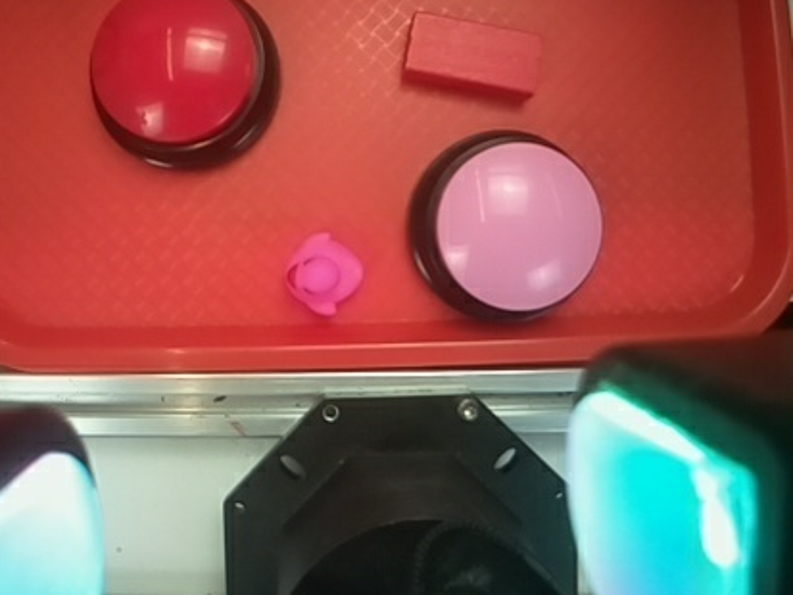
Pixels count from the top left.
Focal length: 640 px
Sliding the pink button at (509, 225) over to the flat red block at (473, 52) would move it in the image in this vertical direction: up.
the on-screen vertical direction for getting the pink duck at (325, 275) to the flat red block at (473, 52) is up
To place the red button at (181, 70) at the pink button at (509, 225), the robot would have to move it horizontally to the right in the image.
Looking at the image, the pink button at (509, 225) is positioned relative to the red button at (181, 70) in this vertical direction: down.
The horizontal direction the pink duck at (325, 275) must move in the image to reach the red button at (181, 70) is left.
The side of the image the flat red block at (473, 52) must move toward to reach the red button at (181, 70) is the left.
